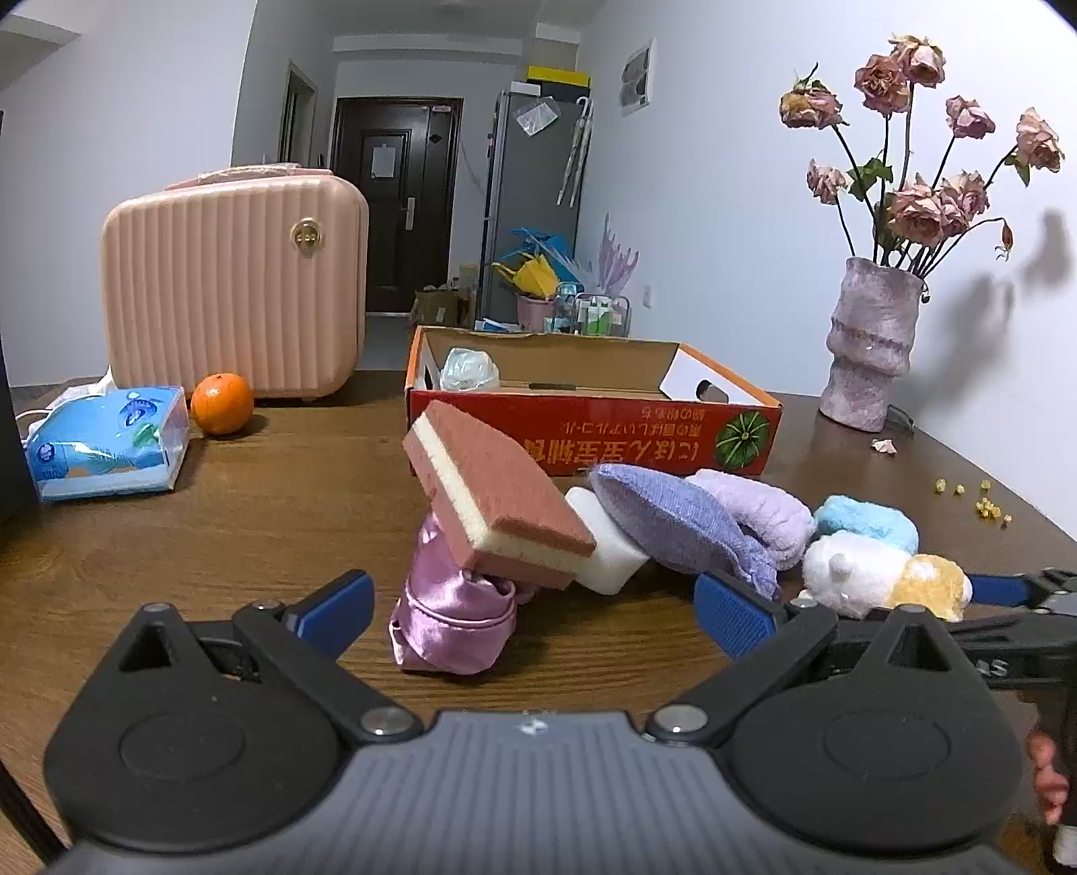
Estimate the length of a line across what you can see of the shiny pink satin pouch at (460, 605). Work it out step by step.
True span ≈ 5.1 cm
Edges: (405, 587), (515, 624)
Apparent span = √((515 − 405)² + (624 − 587)²) = 116 px
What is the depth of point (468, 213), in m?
4.296
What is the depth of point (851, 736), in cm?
4.8
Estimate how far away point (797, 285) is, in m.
1.032
